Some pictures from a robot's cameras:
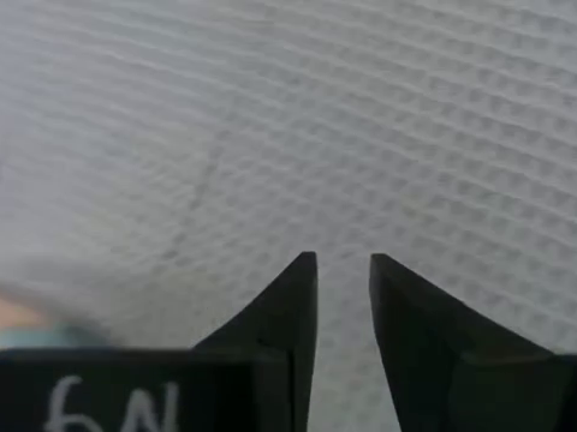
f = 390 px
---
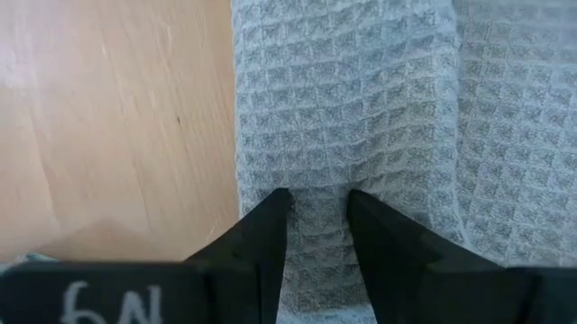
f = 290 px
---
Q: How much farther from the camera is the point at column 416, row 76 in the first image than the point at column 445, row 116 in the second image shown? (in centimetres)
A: 3.1 cm.
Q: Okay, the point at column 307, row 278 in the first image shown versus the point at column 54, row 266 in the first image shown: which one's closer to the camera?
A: The point at column 307, row 278 in the first image shown.
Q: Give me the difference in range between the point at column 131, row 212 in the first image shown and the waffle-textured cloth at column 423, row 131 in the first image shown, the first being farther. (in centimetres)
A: Roughly 2.9 cm.
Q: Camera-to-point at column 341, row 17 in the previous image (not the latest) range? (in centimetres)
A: Roughly 13.5 cm.
